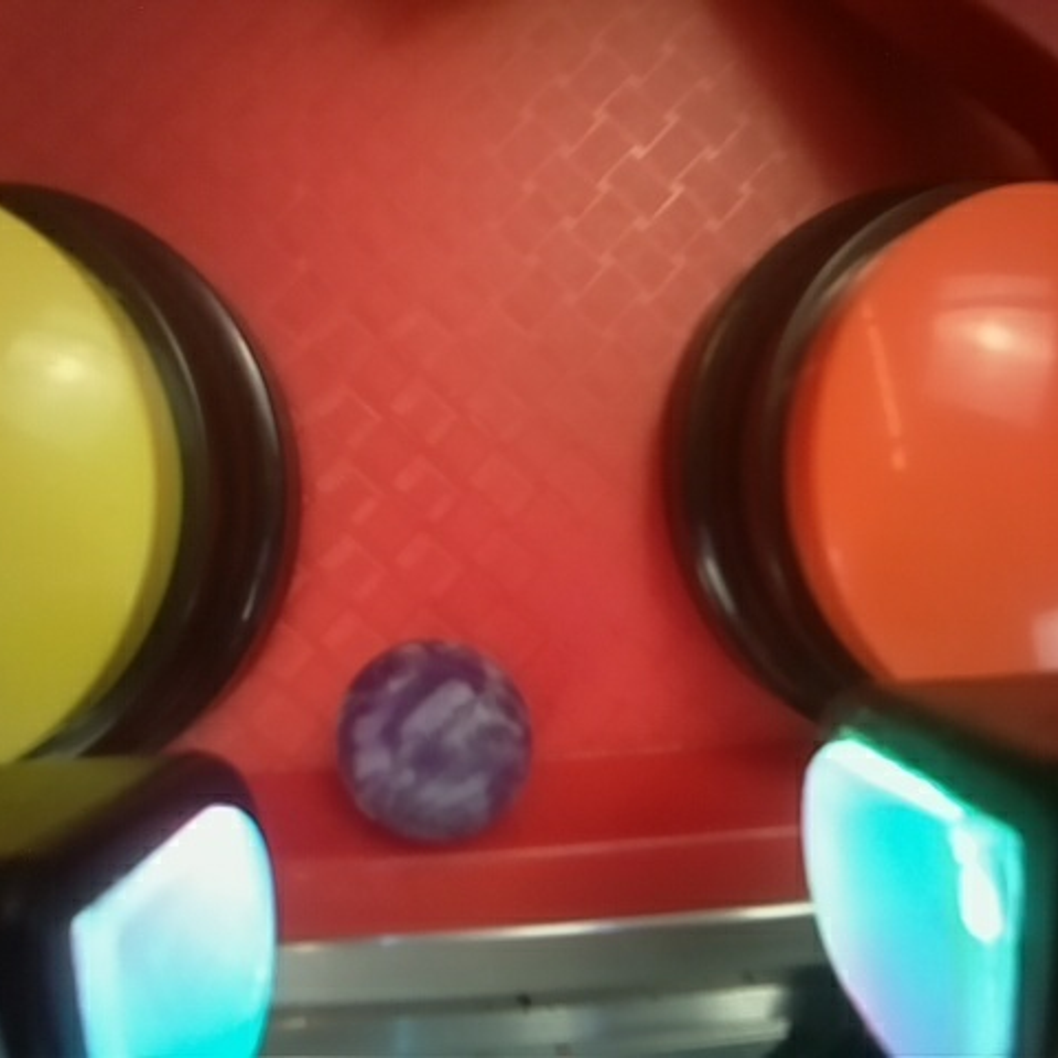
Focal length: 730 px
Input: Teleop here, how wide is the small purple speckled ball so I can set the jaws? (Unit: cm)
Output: 2.4 centimeters
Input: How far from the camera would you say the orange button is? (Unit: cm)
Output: 8.4 centimeters
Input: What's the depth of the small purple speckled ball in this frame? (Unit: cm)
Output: 8.7 centimeters
